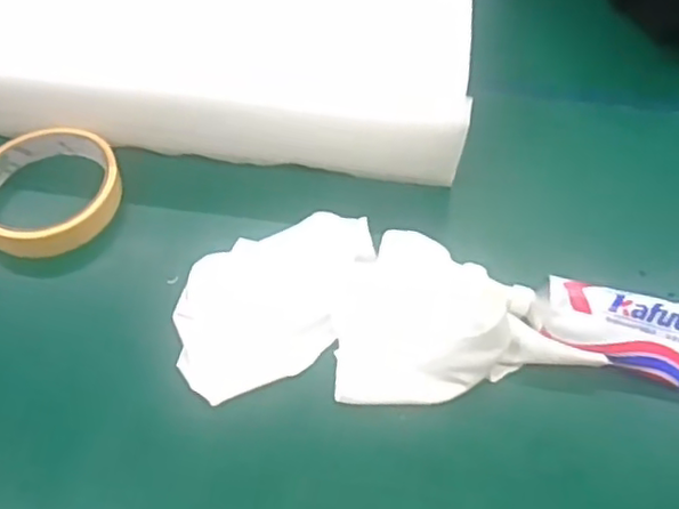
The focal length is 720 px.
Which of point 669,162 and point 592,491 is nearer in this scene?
point 592,491

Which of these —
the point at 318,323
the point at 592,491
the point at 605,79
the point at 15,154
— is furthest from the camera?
the point at 605,79

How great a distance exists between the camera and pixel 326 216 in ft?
1.379

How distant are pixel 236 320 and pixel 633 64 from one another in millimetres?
325

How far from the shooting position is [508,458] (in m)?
0.347

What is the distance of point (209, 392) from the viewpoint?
1.160ft

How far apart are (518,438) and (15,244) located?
0.277m

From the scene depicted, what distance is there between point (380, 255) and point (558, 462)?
12.6cm

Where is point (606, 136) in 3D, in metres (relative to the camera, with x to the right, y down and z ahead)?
(0.161, -0.073, 0.459)

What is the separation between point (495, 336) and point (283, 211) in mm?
143

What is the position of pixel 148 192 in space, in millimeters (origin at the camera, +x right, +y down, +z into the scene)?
(-116, -38, 426)

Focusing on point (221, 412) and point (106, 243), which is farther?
point (106, 243)

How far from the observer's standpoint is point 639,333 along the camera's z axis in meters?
0.361

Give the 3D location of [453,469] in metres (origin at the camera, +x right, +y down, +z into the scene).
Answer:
(0.049, 0.095, 0.341)

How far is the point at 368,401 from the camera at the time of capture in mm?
356

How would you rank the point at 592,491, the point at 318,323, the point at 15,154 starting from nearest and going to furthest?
1. the point at 592,491
2. the point at 318,323
3. the point at 15,154

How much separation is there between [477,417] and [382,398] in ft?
0.145

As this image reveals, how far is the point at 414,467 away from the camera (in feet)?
1.114

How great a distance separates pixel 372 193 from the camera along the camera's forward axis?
1.420ft

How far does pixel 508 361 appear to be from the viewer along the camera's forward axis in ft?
1.201

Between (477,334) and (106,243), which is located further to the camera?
(106,243)

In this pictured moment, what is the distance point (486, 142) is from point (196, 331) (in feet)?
0.700

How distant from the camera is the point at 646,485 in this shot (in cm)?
34.4
